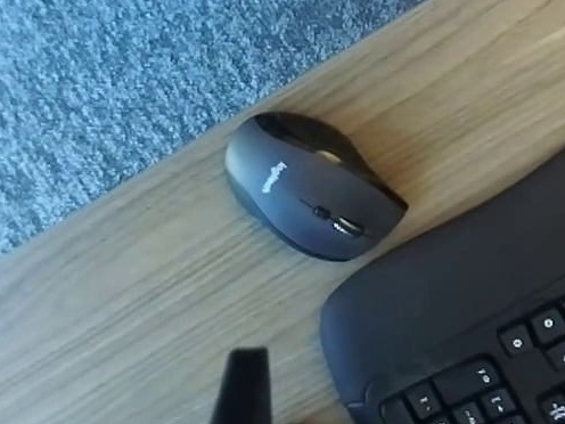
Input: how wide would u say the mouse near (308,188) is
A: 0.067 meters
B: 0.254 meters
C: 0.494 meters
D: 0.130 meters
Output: A: 0.067 meters
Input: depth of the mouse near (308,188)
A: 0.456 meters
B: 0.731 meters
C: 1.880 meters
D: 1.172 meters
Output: A: 0.456 meters
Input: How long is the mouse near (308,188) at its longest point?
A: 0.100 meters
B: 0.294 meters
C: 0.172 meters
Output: A: 0.100 meters
